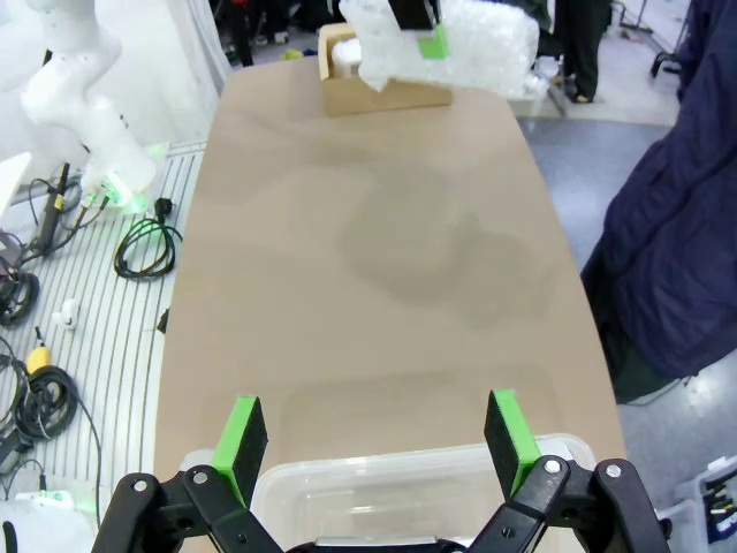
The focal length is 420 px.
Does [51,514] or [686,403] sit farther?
[686,403]

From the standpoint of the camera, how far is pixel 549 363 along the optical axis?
1.628 feet

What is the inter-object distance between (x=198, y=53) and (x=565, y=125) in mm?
1985

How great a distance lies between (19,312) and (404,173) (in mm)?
893

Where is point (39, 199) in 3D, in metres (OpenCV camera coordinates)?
(-0.974, -0.256, 0.952)

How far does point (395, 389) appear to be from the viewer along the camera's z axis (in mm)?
495

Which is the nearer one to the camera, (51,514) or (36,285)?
(51,514)

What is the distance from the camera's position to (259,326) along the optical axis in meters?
0.549

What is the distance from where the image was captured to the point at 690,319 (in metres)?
0.524

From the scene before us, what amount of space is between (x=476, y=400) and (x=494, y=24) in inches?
15.87

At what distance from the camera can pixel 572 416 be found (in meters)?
0.458

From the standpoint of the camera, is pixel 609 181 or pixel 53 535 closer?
pixel 53 535

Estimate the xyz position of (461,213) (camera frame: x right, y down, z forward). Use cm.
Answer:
(14.1, -11.0, 62.3)

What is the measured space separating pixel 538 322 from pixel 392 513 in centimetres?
30.5

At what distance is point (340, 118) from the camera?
0.758 metres

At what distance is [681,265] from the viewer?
50.6 cm

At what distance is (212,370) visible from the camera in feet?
1.714

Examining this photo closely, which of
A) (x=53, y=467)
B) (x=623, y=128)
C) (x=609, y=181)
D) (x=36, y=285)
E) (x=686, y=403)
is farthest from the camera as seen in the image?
(x=623, y=128)

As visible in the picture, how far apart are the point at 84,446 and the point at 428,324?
0.640 metres

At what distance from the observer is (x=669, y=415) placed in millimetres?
1278

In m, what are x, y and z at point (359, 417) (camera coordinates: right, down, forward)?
(-0.011, 0.155, 0.482)

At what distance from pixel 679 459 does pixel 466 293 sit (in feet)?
4.542

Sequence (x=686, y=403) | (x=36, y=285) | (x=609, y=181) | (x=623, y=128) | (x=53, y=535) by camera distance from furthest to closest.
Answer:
(x=623, y=128) > (x=609, y=181) > (x=686, y=403) > (x=36, y=285) > (x=53, y=535)
